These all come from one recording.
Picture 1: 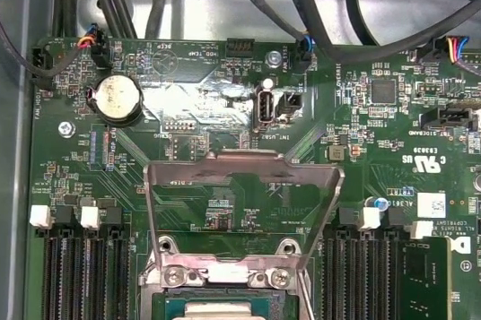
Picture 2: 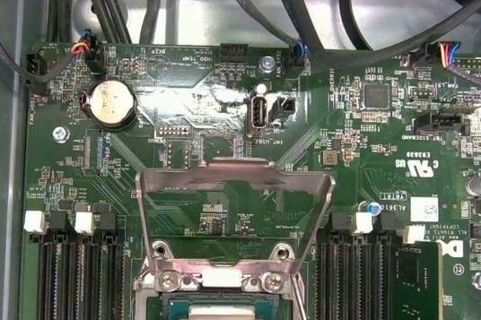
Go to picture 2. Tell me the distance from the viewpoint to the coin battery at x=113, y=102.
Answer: 6.3 inches, roughly.
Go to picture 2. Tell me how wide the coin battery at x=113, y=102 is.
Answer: Something like 0.8 inches.
